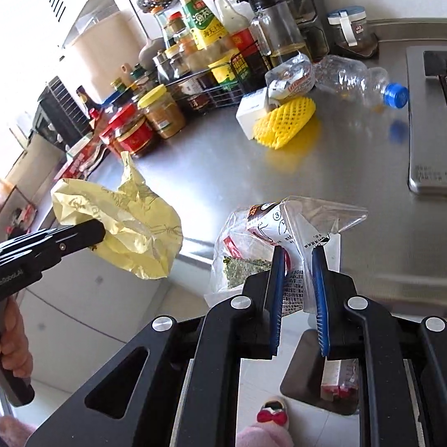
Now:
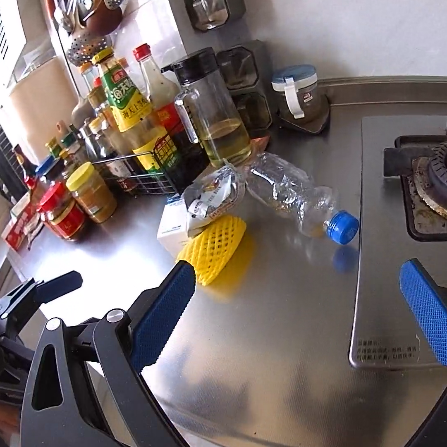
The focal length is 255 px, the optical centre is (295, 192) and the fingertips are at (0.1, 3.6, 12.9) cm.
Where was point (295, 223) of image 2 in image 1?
[357, 99]
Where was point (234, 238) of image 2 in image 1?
[306, 112]
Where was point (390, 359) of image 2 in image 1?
[444, 181]
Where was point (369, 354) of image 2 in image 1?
[426, 175]
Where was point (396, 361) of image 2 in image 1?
out of view
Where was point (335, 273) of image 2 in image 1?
[392, 142]
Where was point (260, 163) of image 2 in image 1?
[327, 63]
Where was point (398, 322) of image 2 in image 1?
out of view
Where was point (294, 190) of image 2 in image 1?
[356, 74]
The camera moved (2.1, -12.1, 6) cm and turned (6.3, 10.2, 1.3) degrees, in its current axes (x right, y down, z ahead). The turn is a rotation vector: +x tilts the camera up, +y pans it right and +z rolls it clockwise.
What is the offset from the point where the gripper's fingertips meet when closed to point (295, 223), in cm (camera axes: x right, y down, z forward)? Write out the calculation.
Match in image 1: (357, 99)
Lens distortion: small
Without the rotation = (357, 99) rotated by (-6.3, -10.2, -1.3) degrees = (308, 131)
Parallax in y = 131 - 223 = -92 px
Pixels from centre = 131 - 192 = -61 px
Depth = (focal length × move down - pixels from centre × move ahead) / parallax = (255 × (-12.1) - (-61) × 6) / (-92) = (-3085.5 - (-366)) / (-92) = -2719.5 / (-92) = 29.6 cm
Right of the camera = (x - centre x) × depth / focal length = (295 - 295) × 29.6 / 255 = 0.0 cm
Down from the camera = (y - centre y) × depth / focal length = (223 - 192) × 29.6 / 255 = 3.6 cm
Offset = (right, down, depth) - fingertips = (0.0, 3.6, 29.6) - (0.1, 3.6, 12.9) = (-0.1, 0.0, 16.7) cm
Between the fingers? no
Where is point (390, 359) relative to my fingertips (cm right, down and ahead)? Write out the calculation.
Match in image 1: (444, 181)
Lens distortion: too large to triangulate
Depth by eye ≈ 15.8 cm
Right of the camera ≈ 7.5 cm
Down from the camera ≈ 13.2 cm
Offset = (right, down, depth) - fingertips = (7.5, 13.2, 15.8) - (0.1, 3.6, 12.9) = (7.4, 9.6, 2.9) cm
Between the fingers? no
